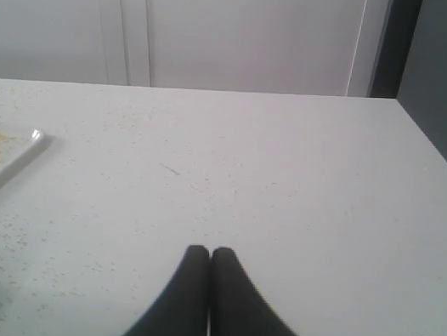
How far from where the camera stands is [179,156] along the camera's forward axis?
54.2 cm

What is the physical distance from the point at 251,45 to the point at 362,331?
955 millimetres

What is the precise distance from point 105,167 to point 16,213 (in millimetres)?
118

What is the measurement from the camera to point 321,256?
397 mm

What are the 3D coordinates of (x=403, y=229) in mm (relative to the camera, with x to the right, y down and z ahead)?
(183, 62, 436)

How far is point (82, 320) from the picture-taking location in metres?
0.325

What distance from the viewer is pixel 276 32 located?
3.699 feet

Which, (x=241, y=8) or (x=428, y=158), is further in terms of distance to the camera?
(x=241, y=8)

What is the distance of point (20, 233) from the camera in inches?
15.96

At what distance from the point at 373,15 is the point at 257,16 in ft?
0.943

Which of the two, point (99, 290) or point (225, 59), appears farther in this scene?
point (225, 59)

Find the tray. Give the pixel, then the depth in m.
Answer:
(29, 144), 0.540 m

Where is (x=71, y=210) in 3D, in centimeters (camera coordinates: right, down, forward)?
(-16.0, 4.5, 44.0)

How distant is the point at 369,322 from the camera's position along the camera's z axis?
1.106ft

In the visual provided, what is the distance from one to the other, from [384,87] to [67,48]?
0.895 m

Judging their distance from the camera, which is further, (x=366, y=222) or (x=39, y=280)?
(x=366, y=222)

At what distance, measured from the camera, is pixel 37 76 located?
1.285 metres

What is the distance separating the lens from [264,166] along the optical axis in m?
0.531
